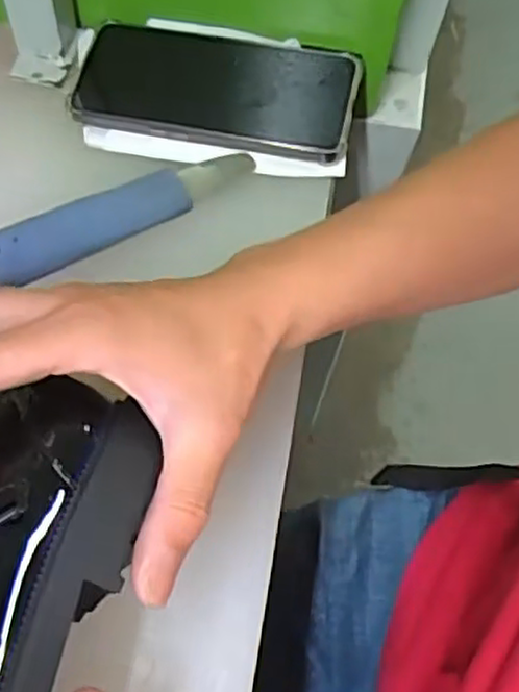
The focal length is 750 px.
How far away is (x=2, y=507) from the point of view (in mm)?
261

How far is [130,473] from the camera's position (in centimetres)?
28.0

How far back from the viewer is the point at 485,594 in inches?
17.53

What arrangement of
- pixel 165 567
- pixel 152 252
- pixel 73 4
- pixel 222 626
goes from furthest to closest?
pixel 73 4
pixel 152 252
pixel 222 626
pixel 165 567

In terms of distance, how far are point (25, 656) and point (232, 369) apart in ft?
0.424

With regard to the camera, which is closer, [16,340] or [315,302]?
[16,340]

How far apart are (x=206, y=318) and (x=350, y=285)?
74 millimetres

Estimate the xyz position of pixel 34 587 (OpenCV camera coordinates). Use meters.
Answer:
(-0.078, 0.084, 0.254)

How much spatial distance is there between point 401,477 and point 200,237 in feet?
0.822

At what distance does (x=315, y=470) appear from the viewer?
1089 mm

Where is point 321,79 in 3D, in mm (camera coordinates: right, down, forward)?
(39, -168, 478)

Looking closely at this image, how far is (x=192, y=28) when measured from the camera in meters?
0.460

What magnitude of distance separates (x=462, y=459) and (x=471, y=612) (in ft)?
2.572

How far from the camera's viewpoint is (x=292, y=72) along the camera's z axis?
47.8 cm

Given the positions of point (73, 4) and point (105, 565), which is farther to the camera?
point (73, 4)

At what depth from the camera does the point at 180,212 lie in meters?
0.408

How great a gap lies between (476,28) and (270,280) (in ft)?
4.662

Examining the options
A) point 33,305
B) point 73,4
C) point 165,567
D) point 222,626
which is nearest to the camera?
point 165,567

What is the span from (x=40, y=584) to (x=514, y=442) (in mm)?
1092

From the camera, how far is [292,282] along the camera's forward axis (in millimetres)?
328

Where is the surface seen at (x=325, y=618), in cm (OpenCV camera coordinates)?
(4.3, 17.6, 47.7)

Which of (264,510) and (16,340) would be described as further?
(264,510)

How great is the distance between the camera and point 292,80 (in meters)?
0.484
